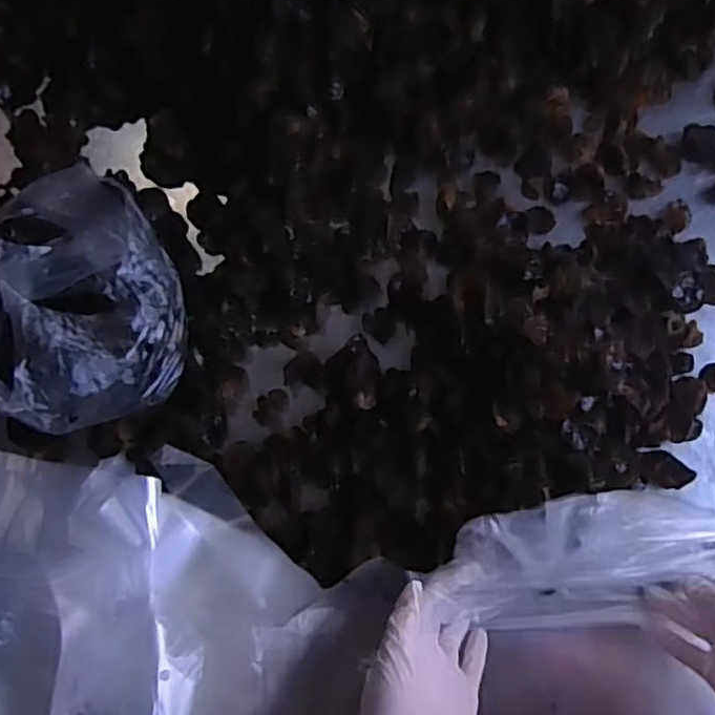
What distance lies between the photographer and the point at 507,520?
498mm

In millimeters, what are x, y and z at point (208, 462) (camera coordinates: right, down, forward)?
(-121, 85, 606)

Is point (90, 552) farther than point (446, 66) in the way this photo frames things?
No

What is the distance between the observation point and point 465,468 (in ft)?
1.879

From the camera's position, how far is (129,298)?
567 mm

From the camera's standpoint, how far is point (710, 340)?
59.6cm

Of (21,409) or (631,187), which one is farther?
(631,187)

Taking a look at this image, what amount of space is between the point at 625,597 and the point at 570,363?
0.628 ft

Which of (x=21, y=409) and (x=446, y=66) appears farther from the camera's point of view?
(x=446, y=66)

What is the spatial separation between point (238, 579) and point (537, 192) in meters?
0.417

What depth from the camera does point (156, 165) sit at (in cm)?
67.1

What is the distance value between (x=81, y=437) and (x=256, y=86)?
0.339 metres

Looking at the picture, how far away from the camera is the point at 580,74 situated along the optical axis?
64.4 centimetres

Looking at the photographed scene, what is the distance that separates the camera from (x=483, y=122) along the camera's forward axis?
647 millimetres

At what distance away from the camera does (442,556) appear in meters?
0.555

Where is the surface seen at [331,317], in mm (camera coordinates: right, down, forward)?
(-21, -38, 637)

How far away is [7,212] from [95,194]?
0.356 ft

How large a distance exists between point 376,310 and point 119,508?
260 mm

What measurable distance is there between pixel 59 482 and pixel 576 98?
0.570m

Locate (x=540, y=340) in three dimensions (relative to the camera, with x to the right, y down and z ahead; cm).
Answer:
(14.8, -1.5, 55.7)

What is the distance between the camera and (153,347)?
0.579m
